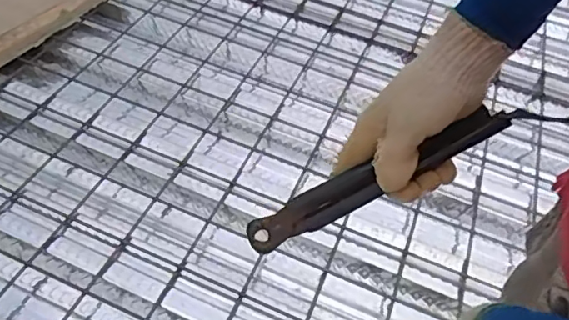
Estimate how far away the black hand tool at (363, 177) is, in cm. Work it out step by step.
Edge pixels: (249, 242), (505, 113)
True size across the view ≈ 26.8 cm
Size in pixels = sqrt((505 - 249)^2 + (242 - 113)^2) = 287 px
Focal length ≈ 550 px
Distance = focal length * true size / size in pixels = 550 * 26.8 / 287 = 51.4 cm
